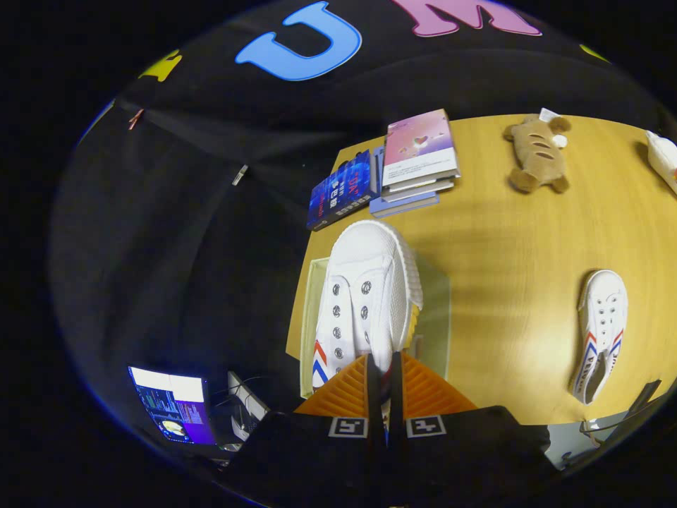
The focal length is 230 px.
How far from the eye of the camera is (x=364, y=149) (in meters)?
0.759

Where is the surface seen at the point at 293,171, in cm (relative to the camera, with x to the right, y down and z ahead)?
(-24.5, -47.8, 110.1)

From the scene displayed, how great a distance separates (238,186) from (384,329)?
1.083 m

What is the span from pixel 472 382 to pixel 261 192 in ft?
3.758

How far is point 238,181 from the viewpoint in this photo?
3.243 feet

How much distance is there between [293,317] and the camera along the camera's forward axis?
70.0 cm

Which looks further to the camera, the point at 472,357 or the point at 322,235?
the point at 322,235

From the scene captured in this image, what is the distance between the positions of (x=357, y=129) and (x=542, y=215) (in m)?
0.755

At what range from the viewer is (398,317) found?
0.135 metres

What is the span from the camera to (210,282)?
888 mm

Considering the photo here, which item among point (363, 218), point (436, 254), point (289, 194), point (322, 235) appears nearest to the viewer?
point (436, 254)

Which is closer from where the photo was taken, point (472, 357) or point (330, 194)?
point (472, 357)

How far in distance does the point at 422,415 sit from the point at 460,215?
0.454 m

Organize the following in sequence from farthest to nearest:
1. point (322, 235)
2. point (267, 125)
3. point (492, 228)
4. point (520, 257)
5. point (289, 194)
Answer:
point (289, 194) → point (267, 125) → point (322, 235) → point (492, 228) → point (520, 257)

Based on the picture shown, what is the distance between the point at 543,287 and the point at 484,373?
0.662ft

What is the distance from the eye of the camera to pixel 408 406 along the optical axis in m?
0.074

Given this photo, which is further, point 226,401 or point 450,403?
point 226,401

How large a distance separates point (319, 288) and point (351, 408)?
33.1 cm

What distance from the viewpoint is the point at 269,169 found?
1.067 metres

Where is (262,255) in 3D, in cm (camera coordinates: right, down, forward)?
(-34.9, 0.6, 102.2)

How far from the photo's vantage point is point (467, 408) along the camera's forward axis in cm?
6.2

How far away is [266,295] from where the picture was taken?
1.008 meters

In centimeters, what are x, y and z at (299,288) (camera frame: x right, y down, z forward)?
(-12.8, 12.5, 72.7)
